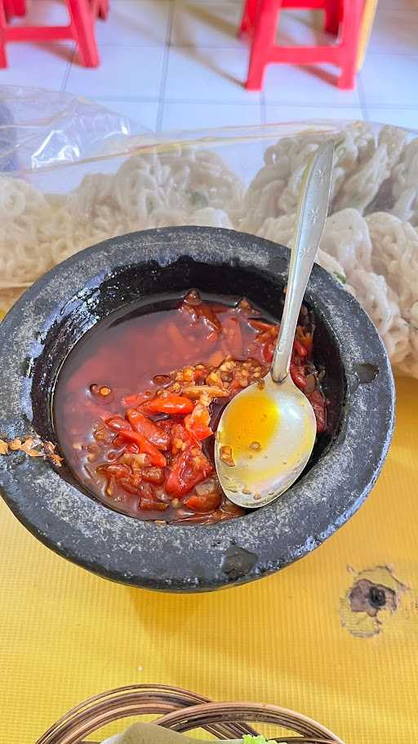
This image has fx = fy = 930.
The span of the red chili pepper at (168, 405) from edge to edge is 0.9 cm.
The distance from the camera to the spoon handle is 37.5 cm.
The distance of the spoon handle at (304, 250) from the metal spoon at (276, 400) is about 6.2 cm.
The estimated depth of the metal spoon from the camera is 38.5 cm.
